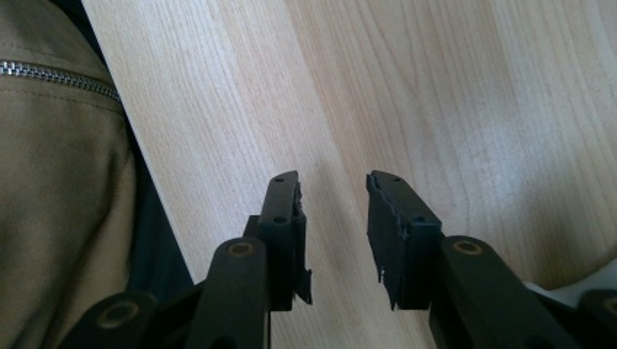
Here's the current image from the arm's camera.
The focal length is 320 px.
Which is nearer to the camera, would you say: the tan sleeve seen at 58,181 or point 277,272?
point 277,272
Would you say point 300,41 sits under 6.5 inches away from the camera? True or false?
True
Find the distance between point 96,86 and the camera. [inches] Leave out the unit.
7.0
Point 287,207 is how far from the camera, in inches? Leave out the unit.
3.1
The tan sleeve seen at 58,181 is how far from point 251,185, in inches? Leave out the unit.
4.3
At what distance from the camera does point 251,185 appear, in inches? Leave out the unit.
5.5
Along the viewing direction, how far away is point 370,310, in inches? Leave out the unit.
5.5
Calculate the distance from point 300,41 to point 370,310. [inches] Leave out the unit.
4.8
